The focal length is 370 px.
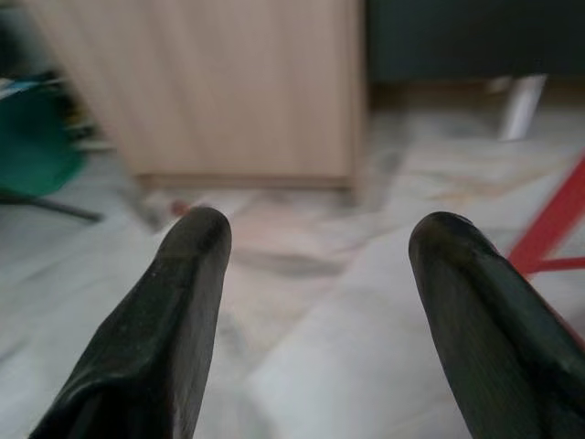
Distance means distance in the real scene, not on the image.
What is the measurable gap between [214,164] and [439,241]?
31.13 inches

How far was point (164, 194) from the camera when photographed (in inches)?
37.89

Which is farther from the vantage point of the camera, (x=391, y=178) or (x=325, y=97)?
(x=391, y=178)

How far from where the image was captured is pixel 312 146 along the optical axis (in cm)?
75.7

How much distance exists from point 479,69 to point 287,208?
1.653ft

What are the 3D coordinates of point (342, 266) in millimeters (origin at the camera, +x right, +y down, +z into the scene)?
(102, 97, 755)

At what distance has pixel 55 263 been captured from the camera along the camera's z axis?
85.4cm

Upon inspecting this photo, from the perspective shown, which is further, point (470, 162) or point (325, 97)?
point (470, 162)

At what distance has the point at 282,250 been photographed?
79.8 cm

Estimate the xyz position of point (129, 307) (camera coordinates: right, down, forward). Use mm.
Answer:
(-27, 15, 61)

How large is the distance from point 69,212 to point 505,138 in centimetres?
106.5

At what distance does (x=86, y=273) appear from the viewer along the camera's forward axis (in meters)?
0.82

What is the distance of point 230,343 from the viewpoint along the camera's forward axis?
2.194 ft

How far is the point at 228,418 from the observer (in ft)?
1.91

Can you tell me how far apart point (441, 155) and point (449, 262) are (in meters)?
0.93

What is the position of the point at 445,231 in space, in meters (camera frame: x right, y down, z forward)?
(0.036, 0.003, 0.087)

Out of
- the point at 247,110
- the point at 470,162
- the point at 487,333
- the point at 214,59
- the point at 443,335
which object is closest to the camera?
the point at 487,333

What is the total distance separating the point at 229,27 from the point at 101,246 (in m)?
0.57

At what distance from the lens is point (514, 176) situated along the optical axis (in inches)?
33.24

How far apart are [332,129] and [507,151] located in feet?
1.61

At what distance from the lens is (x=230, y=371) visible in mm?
633

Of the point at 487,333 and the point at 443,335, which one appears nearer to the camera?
the point at 487,333

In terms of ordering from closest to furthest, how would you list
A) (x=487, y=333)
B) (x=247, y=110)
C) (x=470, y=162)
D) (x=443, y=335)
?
(x=487, y=333), (x=443, y=335), (x=247, y=110), (x=470, y=162)
